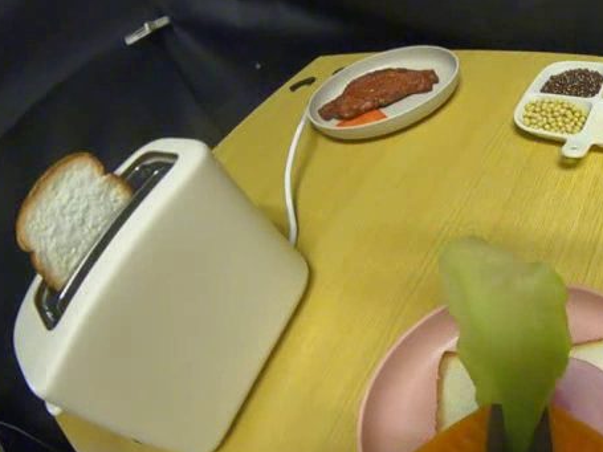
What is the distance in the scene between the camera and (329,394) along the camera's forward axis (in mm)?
294

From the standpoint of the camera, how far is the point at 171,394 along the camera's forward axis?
276 mm

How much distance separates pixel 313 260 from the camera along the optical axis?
0.397 m

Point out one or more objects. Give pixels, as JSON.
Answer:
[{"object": "leafy greens", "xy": [505, 326]}]

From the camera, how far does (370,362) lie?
29.4 centimetres

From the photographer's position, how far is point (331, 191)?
458 millimetres

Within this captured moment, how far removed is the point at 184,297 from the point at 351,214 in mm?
200

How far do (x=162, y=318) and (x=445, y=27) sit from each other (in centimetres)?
60.8

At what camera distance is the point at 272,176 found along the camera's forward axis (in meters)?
0.543

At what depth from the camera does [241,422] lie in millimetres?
317

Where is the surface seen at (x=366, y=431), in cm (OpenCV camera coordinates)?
(2.6, 13.6, 23.1)

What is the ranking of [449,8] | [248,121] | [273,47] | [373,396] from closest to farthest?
1. [373,396]
2. [449,8]
3. [248,121]
4. [273,47]

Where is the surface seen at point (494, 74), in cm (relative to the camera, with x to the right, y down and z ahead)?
(23.2, -23.0, 49.4)

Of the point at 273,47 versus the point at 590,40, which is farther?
the point at 273,47

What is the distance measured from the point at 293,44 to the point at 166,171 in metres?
0.667

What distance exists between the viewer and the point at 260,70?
3.169 feet

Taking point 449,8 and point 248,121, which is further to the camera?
point 248,121

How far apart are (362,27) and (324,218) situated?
0.476m
